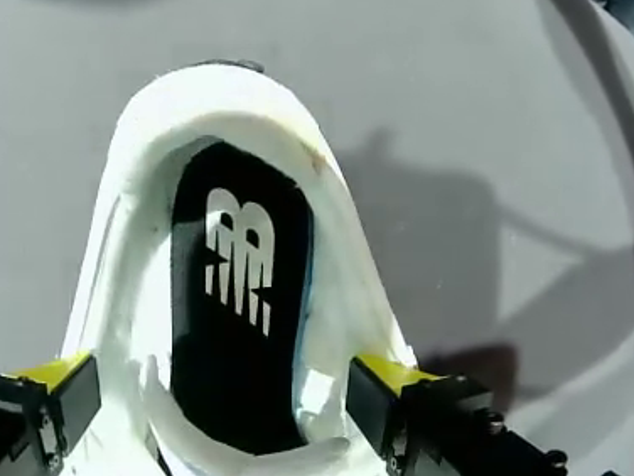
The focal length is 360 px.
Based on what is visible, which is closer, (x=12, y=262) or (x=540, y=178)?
(x=12, y=262)

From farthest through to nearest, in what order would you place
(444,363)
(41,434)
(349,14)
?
(444,363) → (349,14) → (41,434)

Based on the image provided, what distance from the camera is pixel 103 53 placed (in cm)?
16.3

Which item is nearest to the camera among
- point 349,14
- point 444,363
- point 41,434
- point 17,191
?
point 41,434

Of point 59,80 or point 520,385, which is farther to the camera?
point 520,385

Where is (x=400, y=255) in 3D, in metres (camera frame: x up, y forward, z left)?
(-0.010, 0.203, -0.048)

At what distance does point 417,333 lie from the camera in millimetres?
207

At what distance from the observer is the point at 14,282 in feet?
0.513

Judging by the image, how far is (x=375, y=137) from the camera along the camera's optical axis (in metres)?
0.197

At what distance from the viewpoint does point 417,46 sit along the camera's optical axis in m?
0.202

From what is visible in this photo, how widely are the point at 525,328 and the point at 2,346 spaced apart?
36.1 cm

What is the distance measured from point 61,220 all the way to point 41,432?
149 millimetres

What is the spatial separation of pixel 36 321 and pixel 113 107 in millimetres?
138

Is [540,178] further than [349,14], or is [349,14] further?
[540,178]

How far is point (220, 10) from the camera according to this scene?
0.176 meters

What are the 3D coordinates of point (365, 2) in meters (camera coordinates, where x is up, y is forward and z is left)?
(0.149, 0.194, -0.039)

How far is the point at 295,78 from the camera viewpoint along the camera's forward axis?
187mm

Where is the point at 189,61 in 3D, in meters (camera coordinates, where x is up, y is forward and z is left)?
(0.100, 0.175, 0.068)

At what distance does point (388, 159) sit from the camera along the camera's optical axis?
0.199 m

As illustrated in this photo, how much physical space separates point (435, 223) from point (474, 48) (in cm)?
13.1

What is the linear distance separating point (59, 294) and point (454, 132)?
258 millimetres

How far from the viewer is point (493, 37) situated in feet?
0.705
